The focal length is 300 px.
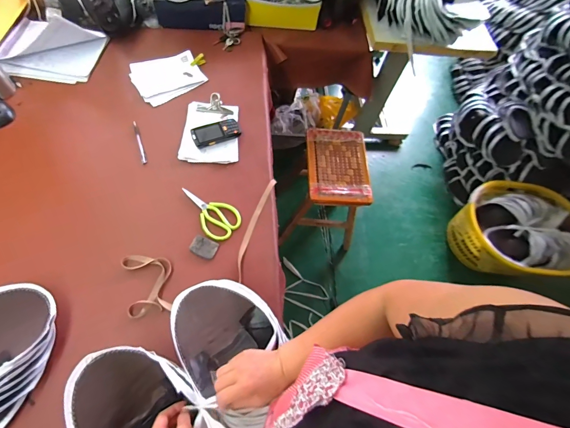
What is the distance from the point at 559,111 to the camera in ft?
5.01

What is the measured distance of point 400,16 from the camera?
117.8 cm

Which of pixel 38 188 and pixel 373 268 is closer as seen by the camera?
pixel 38 188

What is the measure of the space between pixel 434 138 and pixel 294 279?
4.769ft

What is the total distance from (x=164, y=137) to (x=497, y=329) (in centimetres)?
93.5

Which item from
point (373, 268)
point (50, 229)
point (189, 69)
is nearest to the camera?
point (50, 229)

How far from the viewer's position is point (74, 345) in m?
0.67

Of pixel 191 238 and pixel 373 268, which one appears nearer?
pixel 191 238

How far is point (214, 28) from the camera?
114.8 cm

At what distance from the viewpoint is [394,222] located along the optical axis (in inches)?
68.20

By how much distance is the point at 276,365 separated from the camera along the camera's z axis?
1.686 ft

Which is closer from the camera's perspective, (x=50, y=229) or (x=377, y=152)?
(x=50, y=229)

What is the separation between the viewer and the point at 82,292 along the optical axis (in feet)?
2.37

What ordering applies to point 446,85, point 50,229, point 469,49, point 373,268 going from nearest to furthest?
point 50,229 → point 469,49 → point 373,268 → point 446,85

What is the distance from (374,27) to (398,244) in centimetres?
107.5

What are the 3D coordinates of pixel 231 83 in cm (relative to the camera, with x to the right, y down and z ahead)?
(-18.3, -44.5, 102.7)

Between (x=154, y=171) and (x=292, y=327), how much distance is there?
0.96 meters

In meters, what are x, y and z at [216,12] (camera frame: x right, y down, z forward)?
(-0.253, -0.739, 1.099)

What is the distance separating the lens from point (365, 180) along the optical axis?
1199 mm

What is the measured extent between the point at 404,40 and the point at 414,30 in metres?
0.05

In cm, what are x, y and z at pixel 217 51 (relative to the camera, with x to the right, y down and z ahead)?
(-24.6, -59.2, 109.6)

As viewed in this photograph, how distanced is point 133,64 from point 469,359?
122.2 centimetres

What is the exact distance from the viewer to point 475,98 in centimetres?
185.1
